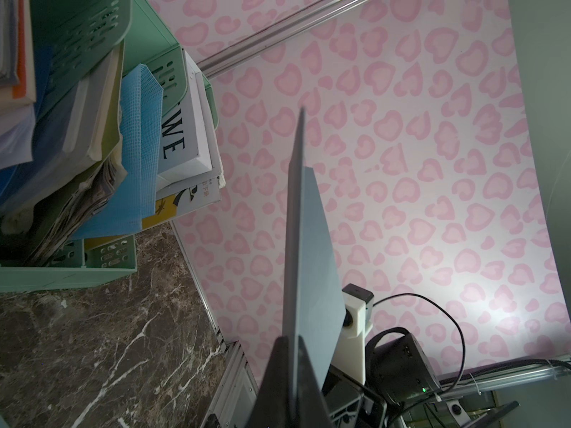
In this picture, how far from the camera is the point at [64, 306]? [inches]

I'd estimate 14.1 inches.

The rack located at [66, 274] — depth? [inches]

Roughly 11.9 inches.

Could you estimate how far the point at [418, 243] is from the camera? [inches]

Close to 26.3 inches.

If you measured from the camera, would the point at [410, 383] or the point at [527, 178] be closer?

the point at [410, 383]

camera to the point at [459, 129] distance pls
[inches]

Depth: 23.4 inches.

